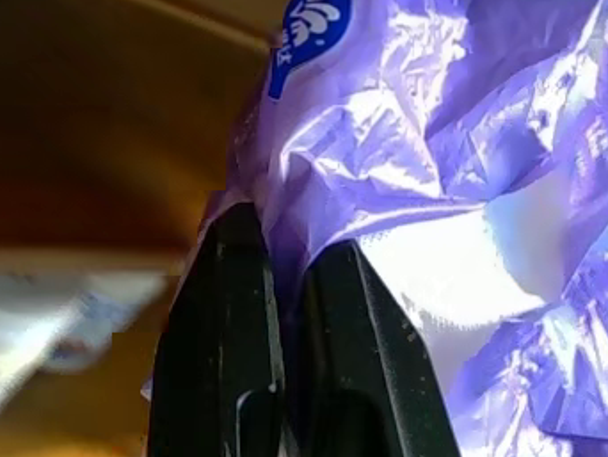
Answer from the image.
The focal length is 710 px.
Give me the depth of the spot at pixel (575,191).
13.9 centimetres.
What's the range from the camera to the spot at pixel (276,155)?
10.0 centimetres.
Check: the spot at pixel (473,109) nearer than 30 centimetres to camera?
Yes.
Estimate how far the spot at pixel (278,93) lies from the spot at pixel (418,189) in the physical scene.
2.7 centimetres.
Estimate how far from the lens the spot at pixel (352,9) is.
11.1 centimetres.
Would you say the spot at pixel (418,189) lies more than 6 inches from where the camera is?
No.
